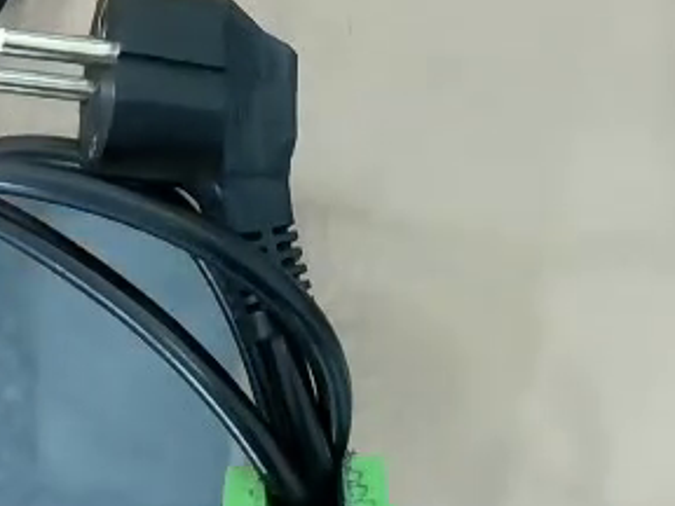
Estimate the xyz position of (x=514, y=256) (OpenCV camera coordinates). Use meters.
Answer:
(0.081, 0.001, 0.380)

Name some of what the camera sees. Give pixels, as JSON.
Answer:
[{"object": "cord", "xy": [191, 73]}]

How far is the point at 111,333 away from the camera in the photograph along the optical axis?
1.285 feet

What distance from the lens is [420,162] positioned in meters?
0.371

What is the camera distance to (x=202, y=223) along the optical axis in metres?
0.126

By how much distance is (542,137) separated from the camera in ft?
1.206

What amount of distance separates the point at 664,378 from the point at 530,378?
69 millimetres

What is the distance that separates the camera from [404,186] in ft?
1.226

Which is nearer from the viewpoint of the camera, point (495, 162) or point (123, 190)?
point (123, 190)

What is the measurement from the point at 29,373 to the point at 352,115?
202mm

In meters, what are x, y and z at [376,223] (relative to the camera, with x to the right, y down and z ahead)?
(0.017, -0.013, 0.377)

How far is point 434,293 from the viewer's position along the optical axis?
0.384m

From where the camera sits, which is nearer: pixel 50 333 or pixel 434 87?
pixel 434 87

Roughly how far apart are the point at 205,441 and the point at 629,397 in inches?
8.28

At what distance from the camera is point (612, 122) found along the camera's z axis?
365 mm

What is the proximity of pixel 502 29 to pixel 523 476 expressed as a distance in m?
0.217

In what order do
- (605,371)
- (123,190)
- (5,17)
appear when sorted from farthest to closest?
(605,371)
(5,17)
(123,190)

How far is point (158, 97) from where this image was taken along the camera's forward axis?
0.391 feet
